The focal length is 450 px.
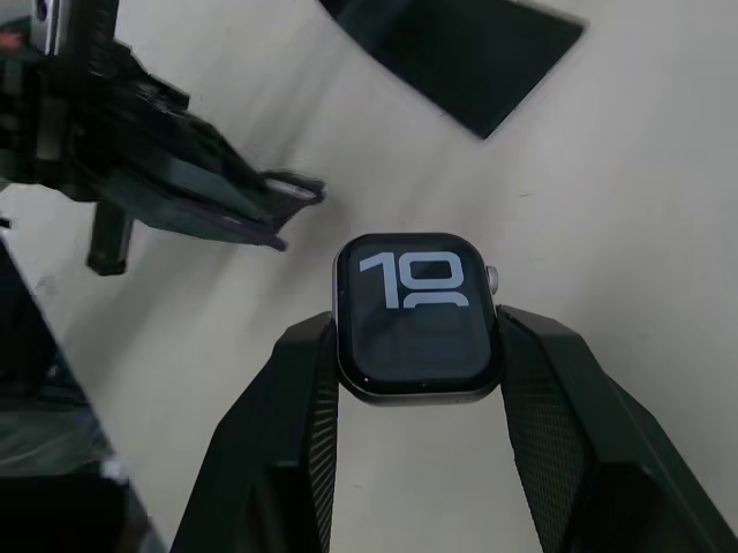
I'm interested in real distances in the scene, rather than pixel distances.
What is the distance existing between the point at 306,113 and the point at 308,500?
22.0 cm

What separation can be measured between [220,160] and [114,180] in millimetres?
37

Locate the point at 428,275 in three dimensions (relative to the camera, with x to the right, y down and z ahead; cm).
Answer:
(1.2, 0.0, 9.7)

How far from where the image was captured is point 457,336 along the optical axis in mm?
91

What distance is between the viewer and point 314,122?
237mm

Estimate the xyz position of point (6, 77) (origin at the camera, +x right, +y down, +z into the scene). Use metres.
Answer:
(-0.106, -0.058, 0.130)

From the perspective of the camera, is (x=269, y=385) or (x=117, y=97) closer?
(x=269, y=385)

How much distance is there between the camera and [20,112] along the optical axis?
135 mm

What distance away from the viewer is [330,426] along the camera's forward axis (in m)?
0.08

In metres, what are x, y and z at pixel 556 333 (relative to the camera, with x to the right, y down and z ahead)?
(0.033, 0.010, 0.079)

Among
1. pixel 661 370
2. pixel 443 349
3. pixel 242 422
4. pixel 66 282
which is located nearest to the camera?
pixel 242 422

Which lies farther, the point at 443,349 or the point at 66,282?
the point at 66,282

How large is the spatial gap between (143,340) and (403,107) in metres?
0.20

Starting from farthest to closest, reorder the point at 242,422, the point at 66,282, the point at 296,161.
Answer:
the point at 66,282 → the point at 296,161 → the point at 242,422

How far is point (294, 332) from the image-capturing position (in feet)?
0.29

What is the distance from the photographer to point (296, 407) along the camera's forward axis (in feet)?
0.21

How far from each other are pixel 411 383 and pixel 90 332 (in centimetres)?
30.9

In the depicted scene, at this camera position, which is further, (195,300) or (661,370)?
(195,300)

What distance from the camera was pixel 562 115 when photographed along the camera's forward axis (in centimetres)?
15.7

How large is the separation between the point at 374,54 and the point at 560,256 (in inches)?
5.61

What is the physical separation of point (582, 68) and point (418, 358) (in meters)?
0.13

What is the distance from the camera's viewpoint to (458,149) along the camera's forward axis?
0.18m

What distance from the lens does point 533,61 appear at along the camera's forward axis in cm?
16.9
